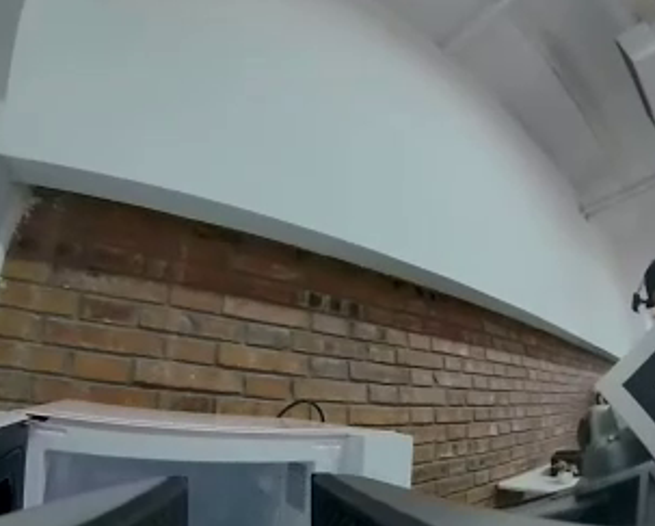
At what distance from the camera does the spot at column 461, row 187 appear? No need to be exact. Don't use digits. One hundred twenty-one centimetres.
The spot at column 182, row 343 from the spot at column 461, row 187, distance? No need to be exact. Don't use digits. One hundred nine centimetres.
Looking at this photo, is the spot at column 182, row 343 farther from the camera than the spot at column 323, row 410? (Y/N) N.
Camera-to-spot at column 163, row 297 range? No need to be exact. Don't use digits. Sixty-two centimetres.
